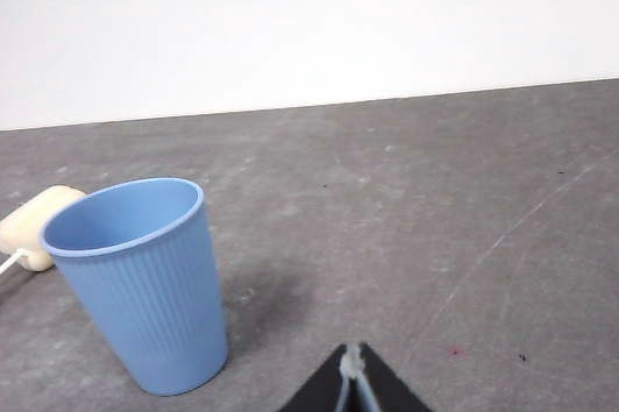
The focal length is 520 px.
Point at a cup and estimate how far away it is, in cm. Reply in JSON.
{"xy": [130, 248], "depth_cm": 24.3}
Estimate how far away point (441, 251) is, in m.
0.394
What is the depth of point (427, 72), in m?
0.717
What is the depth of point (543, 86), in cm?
69.8
